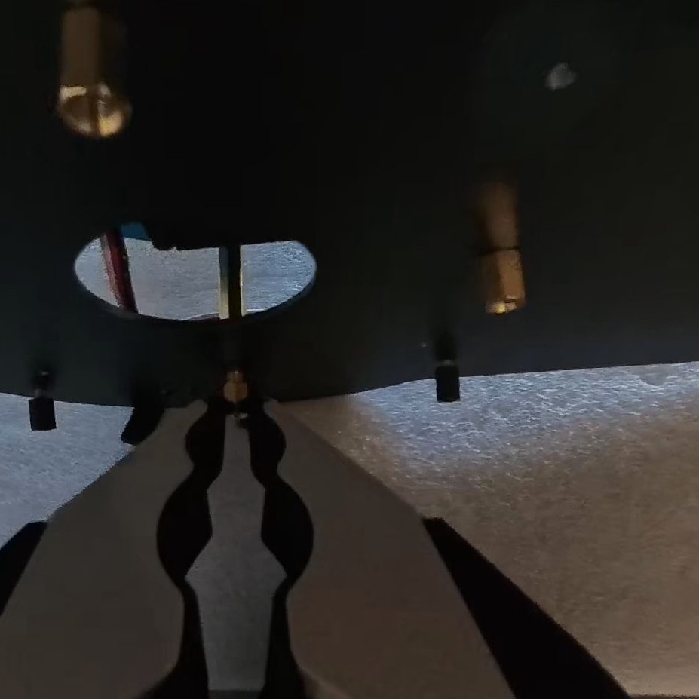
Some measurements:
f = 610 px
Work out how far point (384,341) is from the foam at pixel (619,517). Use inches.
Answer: Point (384,341) and the foam at pixel (619,517) are 3 inches apart.
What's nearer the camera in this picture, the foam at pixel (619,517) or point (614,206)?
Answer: Measured from the camera, the closer of the foam at pixel (619,517) and point (614,206) is point (614,206).
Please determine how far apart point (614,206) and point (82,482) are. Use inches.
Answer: The distance of point (614,206) from point (82,482) is about 6 inches.
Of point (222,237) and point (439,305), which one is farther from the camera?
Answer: Comparing point (222,237) and point (439,305), the more distant object is point (439,305).
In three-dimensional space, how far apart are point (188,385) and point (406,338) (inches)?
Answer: Point (188,385) and point (406,338) sit about 2 inches from each other.
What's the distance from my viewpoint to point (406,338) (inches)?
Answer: The distance between the lens and point (406,338) is 5 inches.
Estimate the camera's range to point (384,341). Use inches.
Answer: Along the camera's viewing axis, point (384,341) is 5 inches out.
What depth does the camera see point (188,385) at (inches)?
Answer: The distance from the camera to point (188,385) is 6 inches.
